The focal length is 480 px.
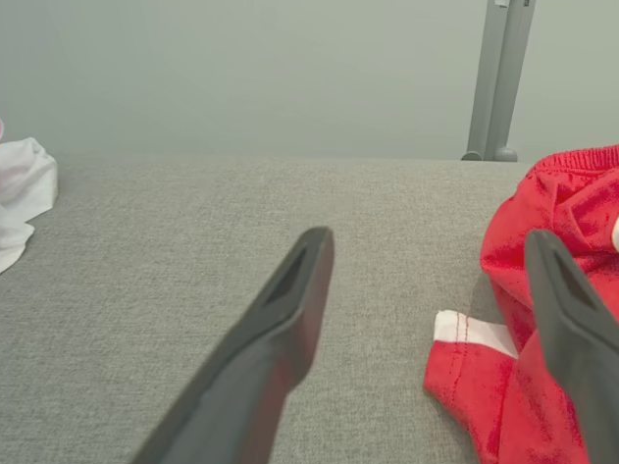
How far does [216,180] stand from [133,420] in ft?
0.72

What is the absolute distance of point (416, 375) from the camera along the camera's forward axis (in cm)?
23.1

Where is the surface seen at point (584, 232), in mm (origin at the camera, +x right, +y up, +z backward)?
(134, -1, -215)

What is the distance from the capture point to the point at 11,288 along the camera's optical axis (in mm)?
307

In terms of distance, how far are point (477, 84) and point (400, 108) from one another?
125mm

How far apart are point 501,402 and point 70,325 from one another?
0.22 meters

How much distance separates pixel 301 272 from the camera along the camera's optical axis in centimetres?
9.2

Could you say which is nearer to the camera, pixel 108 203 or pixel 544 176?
pixel 544 176

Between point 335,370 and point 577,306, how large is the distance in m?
0.17

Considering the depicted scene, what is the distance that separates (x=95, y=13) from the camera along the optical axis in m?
0.69

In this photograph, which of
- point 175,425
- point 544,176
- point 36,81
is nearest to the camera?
point 175,425

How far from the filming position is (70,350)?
264mm

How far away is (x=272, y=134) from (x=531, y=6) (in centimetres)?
43.3

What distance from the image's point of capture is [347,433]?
21.2 centimetres

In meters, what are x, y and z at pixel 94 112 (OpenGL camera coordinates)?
(-0.308, 0.177, -0.774)

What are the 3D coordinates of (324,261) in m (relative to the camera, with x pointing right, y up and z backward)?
(0.003, -0.006, -0.098)

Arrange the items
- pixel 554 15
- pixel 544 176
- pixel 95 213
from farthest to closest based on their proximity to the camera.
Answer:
pixel 554 15
pixel 95 213
pixel 544 176

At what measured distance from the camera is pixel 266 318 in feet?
0.27

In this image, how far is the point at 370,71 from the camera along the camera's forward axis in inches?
27.67

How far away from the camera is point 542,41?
2.173ft

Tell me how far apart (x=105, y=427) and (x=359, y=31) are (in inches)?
23.63

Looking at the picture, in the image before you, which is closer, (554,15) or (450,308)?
(450,308)

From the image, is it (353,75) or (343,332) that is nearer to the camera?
(343,332)
